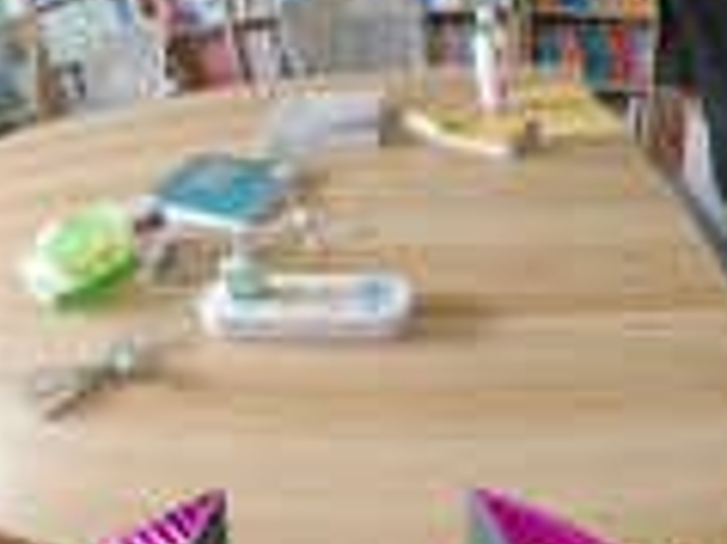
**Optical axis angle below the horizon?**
38 degrees

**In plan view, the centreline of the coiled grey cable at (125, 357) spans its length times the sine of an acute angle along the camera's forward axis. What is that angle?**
34 degrees

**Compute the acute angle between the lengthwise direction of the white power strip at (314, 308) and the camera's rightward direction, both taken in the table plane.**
5 degrees

